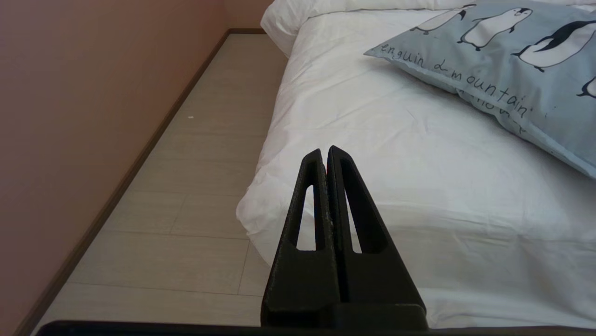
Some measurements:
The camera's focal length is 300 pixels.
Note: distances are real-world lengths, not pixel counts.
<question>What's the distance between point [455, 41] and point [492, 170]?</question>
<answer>A string stretched from point [455, 41] to point [492, 170] would measure 26.2 centimetres.</answer>
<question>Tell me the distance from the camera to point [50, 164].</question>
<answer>The z-distance from the camera to point [50, 164] is 90.0 centimetres.</answer>
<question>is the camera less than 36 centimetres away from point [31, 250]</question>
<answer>No.</answer>
